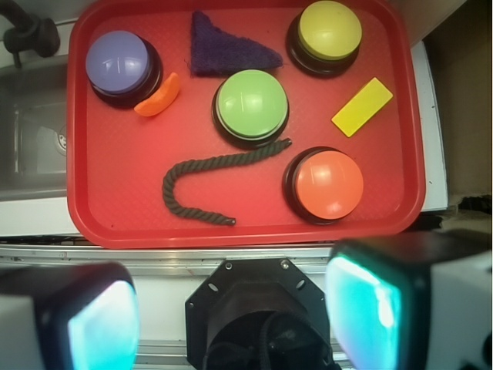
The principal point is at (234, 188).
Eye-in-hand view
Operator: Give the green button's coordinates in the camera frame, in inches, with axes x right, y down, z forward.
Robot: (0.8, -3.5, 10.6)
